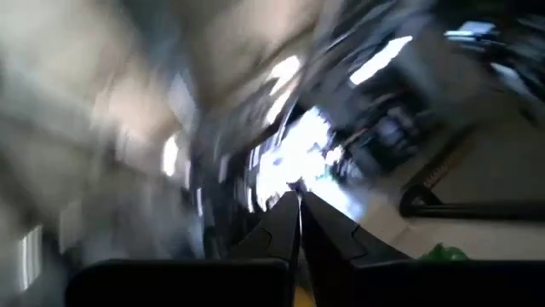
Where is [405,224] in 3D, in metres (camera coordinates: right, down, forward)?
(0.317, 0.167, 0.667)

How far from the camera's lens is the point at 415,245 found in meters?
0.564

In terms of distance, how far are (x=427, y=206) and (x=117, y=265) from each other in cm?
72.3

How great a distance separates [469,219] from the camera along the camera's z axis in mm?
495

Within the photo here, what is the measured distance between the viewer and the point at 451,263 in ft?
0.117

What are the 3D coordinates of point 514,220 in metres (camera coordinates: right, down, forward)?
(0.359, 0.097, 0.411)

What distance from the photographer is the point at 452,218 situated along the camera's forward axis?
0.540m

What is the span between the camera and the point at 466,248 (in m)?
0.441

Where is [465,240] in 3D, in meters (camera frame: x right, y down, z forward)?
(0.318, 0.143, 0.458)

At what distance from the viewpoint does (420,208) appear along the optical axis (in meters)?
0.660

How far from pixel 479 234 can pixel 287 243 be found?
1.677 feet

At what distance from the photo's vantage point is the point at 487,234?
0.429 meters

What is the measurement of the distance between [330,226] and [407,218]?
69.6cm

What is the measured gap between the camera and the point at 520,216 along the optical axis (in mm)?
399

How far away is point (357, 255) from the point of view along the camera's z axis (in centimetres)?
6.0
